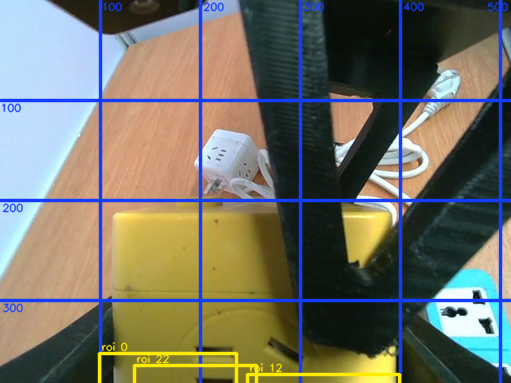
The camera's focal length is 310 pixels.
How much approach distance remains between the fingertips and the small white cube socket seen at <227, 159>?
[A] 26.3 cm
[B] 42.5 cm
[A] 26.3 cm
